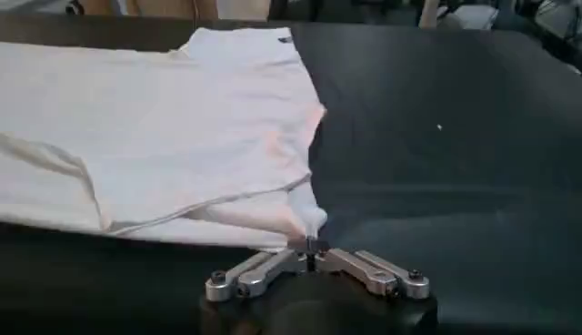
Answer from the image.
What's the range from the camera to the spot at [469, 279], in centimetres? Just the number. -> 23
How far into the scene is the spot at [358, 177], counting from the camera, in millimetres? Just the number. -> 308
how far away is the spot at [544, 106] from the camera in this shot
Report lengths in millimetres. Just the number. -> 415
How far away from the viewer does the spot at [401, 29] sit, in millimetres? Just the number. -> 605
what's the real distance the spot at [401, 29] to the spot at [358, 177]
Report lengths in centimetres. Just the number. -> 45
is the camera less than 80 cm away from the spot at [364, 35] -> yes
